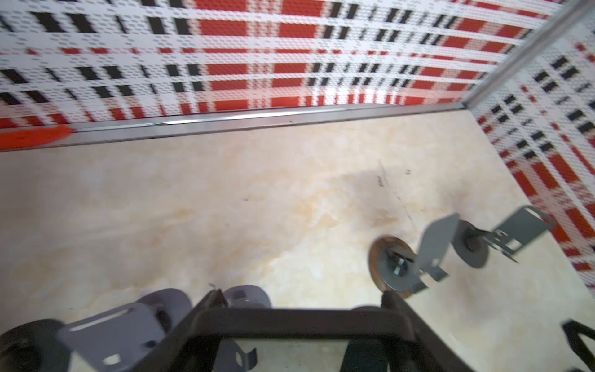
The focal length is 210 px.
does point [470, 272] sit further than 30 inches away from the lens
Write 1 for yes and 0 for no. 0
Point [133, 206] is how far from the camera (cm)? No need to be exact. Estimated at 31 centimetres.
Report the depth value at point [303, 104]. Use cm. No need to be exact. About 48 centimetres.
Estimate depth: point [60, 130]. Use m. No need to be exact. 0.34 metres from the camera.
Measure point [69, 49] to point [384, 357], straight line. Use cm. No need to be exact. That's roughly 44 centimetres.
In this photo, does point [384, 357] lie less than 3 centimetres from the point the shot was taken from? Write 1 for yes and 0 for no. 0
